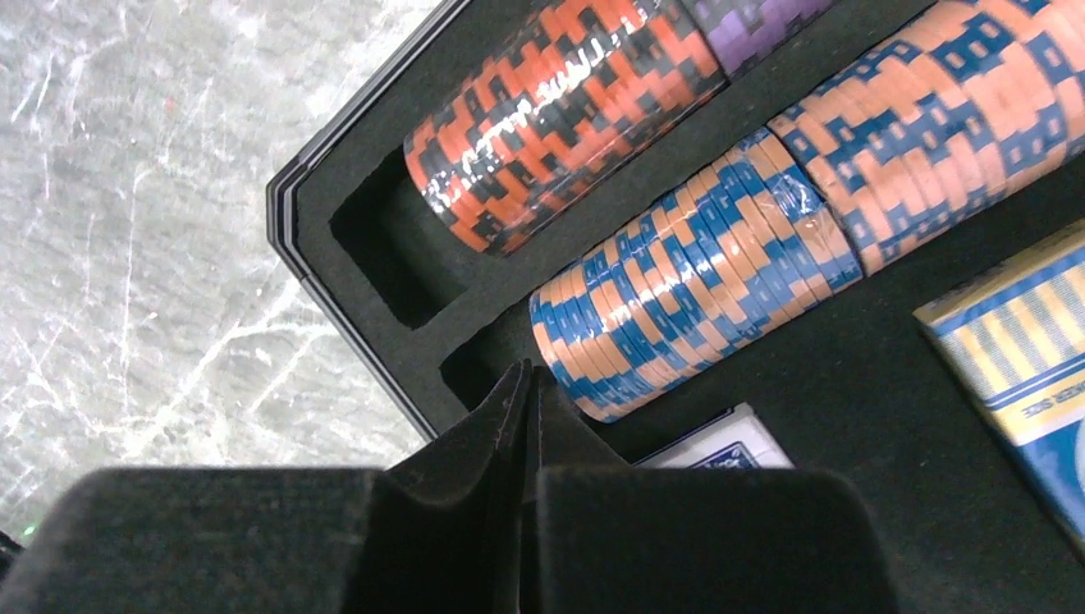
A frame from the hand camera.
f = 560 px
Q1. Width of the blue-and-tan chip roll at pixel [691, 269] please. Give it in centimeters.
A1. 3.7 centimeters.

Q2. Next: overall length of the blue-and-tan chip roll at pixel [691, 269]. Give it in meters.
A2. 0.067 meters.

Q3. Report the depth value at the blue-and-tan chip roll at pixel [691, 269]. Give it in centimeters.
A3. 11.6 centimeters.

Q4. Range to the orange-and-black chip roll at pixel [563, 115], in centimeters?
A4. 11.5 centimeters.

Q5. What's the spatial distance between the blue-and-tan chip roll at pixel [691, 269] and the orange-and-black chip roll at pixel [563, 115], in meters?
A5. 0.041 meters.

